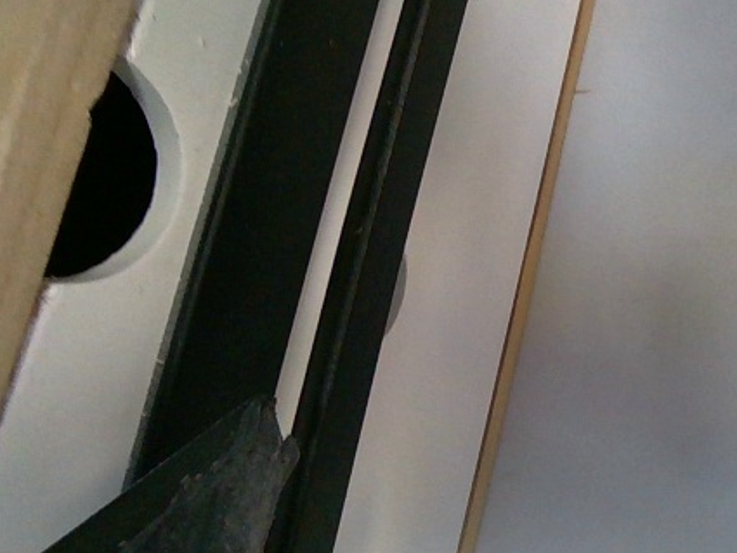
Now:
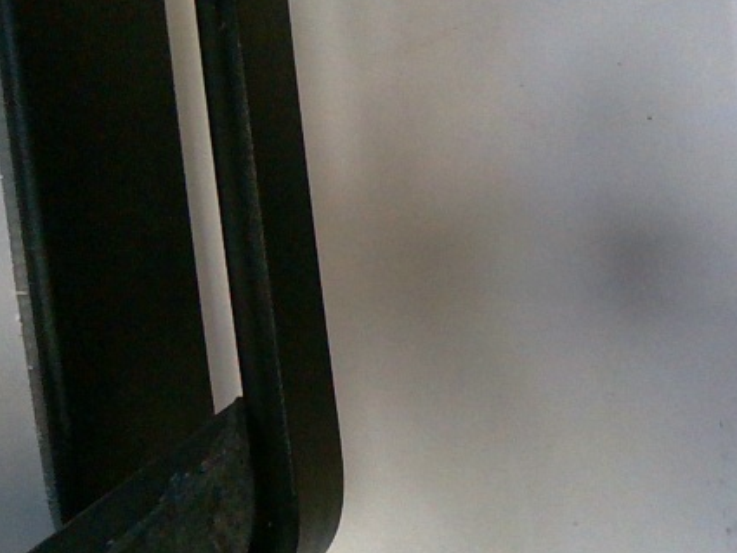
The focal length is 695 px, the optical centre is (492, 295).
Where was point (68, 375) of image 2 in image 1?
moved
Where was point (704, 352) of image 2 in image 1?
out of view
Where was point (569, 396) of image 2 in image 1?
out of view
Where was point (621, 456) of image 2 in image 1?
out of view
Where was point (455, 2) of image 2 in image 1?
out of view
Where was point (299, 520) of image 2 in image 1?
on the gripper
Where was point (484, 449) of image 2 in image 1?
out of view
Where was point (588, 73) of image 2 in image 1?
out of view
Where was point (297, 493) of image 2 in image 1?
on the gripper
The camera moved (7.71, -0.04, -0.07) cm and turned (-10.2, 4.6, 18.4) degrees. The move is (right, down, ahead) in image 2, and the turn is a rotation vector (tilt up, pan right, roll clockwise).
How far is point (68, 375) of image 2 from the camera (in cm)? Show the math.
In image 1: it moved, so can't triangulate
Depth ~ 9.2 cm
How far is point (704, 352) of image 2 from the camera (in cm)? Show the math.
In image 1: out of view, so can't triangulate
Depth ~ 22.9 cm
